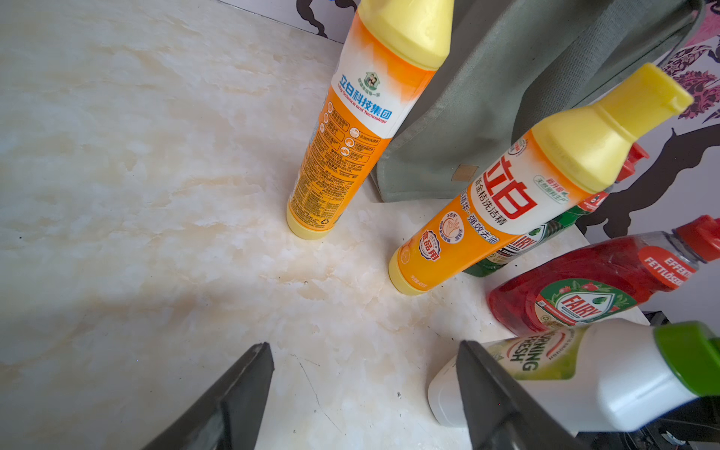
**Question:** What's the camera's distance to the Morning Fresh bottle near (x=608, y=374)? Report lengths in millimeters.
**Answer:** 132 mm.

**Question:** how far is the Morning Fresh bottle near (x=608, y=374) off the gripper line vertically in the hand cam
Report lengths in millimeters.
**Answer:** Down 41 mm.

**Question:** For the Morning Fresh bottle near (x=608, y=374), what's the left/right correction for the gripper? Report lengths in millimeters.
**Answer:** Right 128 mm.

